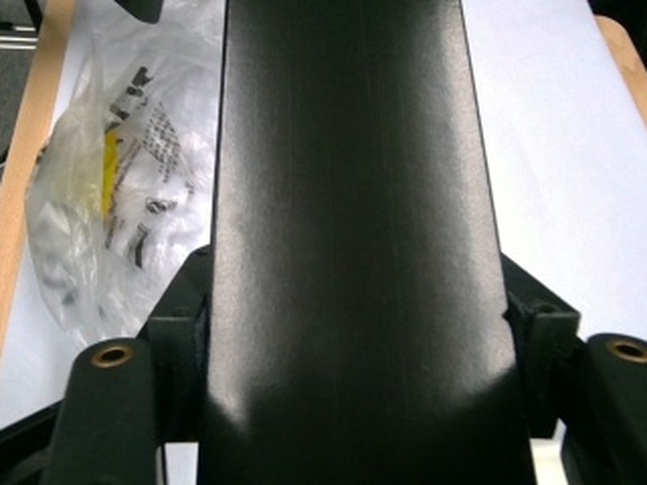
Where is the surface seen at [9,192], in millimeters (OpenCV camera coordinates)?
(-231, -36, 310)

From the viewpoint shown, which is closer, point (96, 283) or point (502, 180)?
point (96, 283)

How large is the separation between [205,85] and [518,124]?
0.879 ft

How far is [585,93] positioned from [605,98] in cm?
1.9

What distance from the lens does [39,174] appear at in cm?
24.2

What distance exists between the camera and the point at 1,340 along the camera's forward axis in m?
0.263

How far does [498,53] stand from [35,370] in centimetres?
45.5

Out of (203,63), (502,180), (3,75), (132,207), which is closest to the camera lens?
(132,207)

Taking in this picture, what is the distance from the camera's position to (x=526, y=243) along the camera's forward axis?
0.341 m

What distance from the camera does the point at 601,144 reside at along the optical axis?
0.395 metres

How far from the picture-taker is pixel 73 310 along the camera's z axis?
0.247m

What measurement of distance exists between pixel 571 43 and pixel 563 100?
8.0 cm

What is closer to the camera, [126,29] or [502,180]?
[126,29]

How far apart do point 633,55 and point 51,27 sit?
0.574m

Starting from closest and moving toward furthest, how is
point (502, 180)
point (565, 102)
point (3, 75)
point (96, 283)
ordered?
point (96, 283)
point (502, 180)
point (565, 102)
point (3, 75)

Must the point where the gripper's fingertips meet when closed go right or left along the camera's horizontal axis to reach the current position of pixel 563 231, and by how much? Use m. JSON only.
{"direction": "right", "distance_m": 0.183}

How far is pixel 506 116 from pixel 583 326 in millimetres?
187

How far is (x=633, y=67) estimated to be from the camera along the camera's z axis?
466 mm

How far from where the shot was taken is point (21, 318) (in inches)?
10.20

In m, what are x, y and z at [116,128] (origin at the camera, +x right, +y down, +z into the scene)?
(-0.147, -0.081, 0.305)

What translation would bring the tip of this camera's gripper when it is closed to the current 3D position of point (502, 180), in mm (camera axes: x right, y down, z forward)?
(141, -56, 249)

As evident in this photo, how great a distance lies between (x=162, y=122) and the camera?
0.293m

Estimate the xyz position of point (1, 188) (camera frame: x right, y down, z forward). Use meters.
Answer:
(-0.238, -0.039, 0.310)

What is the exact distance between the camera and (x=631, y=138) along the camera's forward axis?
0.403 meters

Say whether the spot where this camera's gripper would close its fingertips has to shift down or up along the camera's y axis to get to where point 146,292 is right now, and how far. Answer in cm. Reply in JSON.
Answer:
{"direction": "down", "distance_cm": 2.4}

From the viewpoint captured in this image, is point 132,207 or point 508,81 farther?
point 508,81

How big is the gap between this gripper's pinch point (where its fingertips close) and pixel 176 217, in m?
0.210
